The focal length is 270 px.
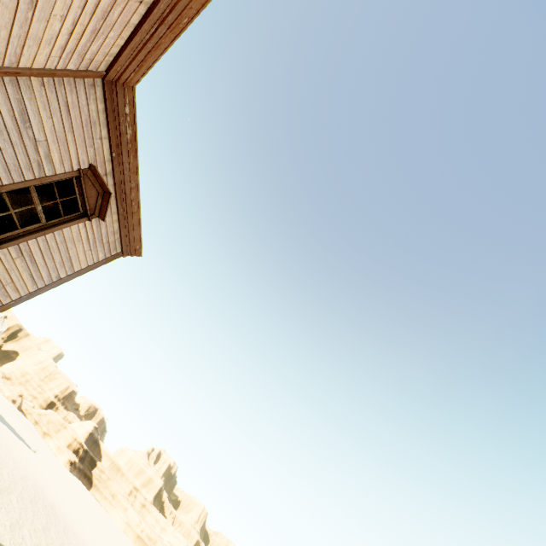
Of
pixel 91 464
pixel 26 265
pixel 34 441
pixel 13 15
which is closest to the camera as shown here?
pixel 13 15

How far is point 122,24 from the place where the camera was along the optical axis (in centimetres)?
381

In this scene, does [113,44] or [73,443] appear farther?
[73,443]

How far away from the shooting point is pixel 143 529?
71.4 m

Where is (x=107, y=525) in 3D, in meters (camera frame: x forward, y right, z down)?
(47.91, -28.97, 44.39)

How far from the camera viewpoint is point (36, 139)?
15.1 ft

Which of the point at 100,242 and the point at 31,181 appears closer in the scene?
the point at 31,181

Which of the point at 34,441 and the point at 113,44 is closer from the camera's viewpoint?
the point at 113,44

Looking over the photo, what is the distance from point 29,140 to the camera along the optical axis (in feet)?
14.9

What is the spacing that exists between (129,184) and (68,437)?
3402 inches

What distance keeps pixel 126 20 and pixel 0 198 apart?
640cm

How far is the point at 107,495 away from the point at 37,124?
101242 mm

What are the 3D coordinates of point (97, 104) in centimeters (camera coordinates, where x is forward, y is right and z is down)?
(504, -324, -311)

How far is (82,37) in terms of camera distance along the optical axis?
3.77 metres

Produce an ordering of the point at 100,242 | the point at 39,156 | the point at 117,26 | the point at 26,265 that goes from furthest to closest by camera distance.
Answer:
the point at 100,242 → the point at 26,265 → the point at 39,156 → the point at 117,26

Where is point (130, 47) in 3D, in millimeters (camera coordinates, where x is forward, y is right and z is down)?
(4223, -2210, -3490)

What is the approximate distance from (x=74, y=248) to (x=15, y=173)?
7.01ft

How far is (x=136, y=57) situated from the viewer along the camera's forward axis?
4.45 metres

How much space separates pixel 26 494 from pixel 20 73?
2686cm

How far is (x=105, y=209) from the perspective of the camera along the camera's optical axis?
20.8 feet

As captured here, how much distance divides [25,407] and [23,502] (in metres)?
63.8

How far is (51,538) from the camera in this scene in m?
16.1

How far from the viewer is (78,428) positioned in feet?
241
